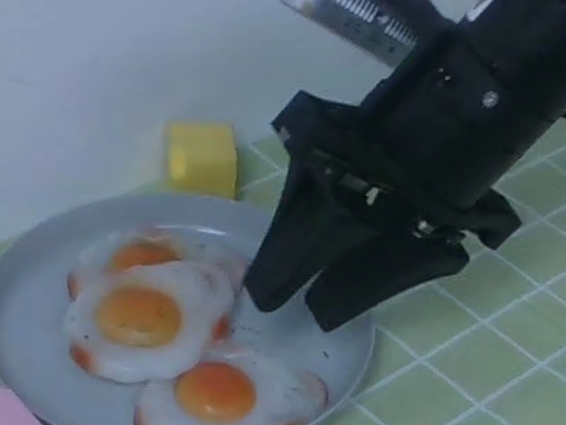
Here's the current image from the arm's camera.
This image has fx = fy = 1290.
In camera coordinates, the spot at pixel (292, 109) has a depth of 0.49 meters.
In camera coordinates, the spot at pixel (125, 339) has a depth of 0.60 meters.
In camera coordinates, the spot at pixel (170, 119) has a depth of 0.70 meters.
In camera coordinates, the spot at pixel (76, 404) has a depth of 0.57 meters.
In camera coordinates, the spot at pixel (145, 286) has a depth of 0.62 meters.
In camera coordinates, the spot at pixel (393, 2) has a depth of 0.55 meters.
